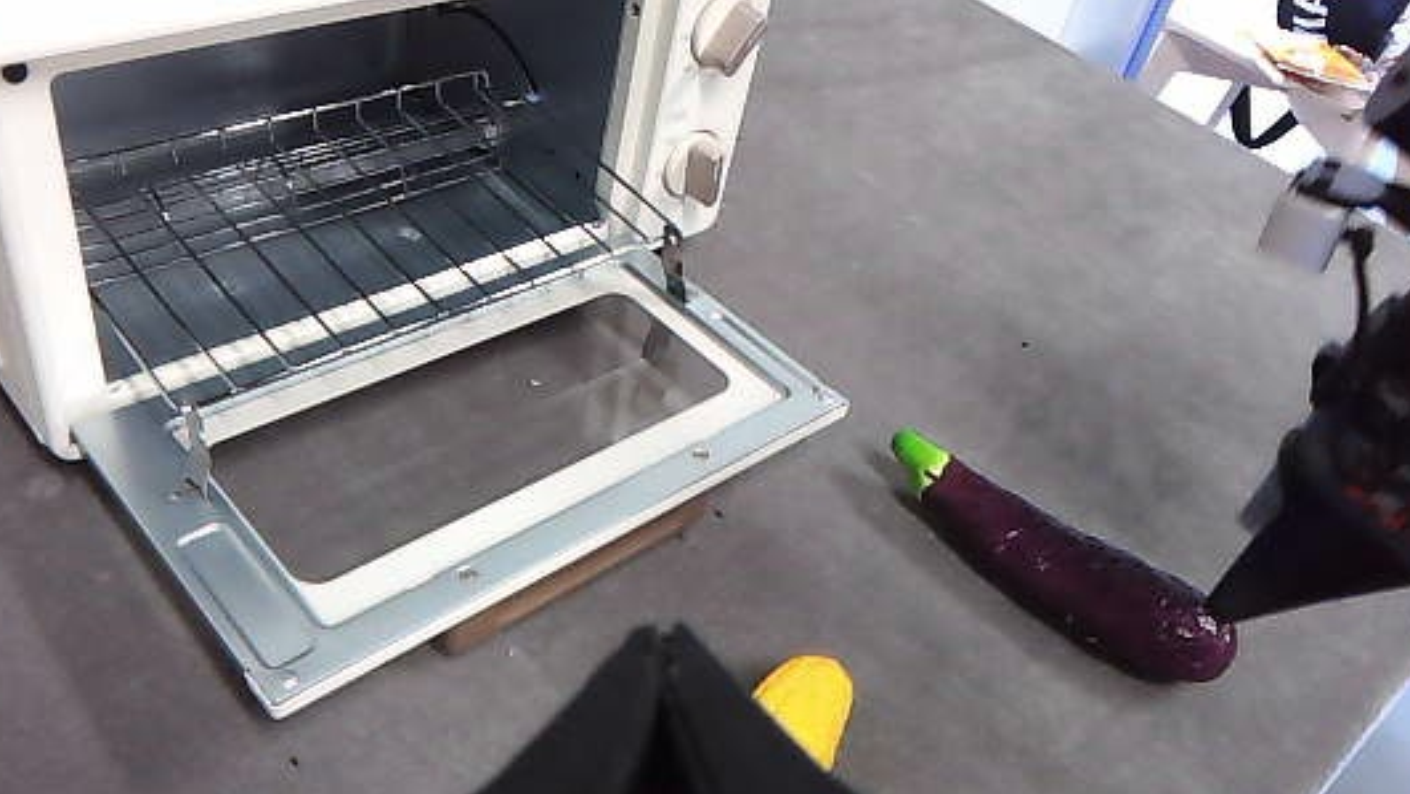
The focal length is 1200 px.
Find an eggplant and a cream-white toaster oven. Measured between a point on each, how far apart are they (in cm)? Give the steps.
Eggplant: pixel (1132, 614), depth ≈ 51.6 cm
Cream-white toaster oven: pixel (296, 118), depth ≈ 64.7 cm
Offset in the image plane ≈ 46.6 cm
Depth offset = 64.7 − 51.6 = 13.1 cm
Distance = √(offset in the image plane² + depth offset²) = √(46.6² + 13.1²) = 48.4 cm
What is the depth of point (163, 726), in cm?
43.5
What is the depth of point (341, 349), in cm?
53.9
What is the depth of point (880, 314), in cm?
69.5
